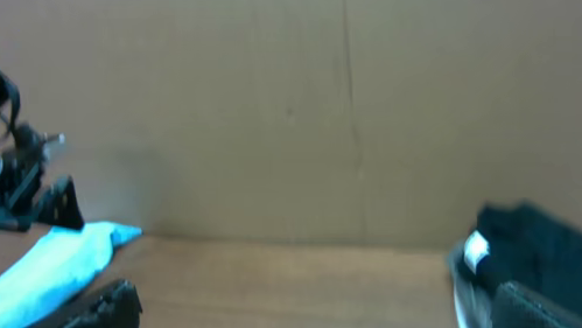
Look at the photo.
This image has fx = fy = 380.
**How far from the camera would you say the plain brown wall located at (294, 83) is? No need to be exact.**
approx. 58 cm

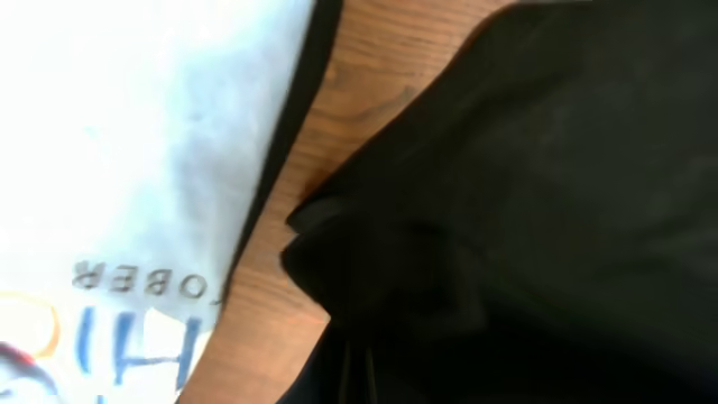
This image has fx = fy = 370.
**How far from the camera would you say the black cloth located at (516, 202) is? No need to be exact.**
approx. 19 cm

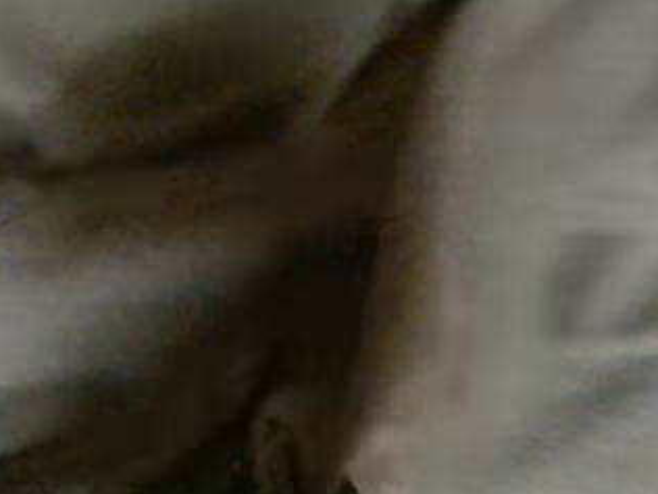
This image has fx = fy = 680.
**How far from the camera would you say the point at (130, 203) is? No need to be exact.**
approx. 16 cm

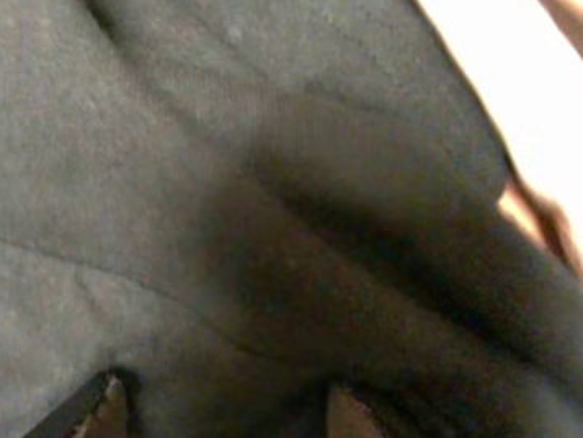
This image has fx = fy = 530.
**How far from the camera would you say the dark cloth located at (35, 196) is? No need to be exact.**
approx. 10 cm

